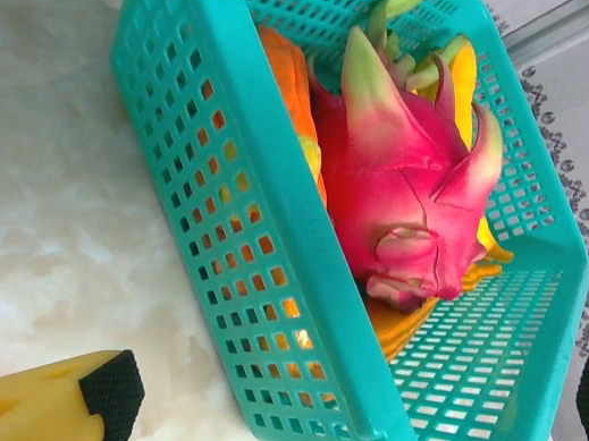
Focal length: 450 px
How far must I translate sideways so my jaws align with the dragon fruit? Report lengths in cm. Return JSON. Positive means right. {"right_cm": 2.3}
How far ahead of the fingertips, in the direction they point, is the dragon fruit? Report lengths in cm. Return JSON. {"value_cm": 12.8}
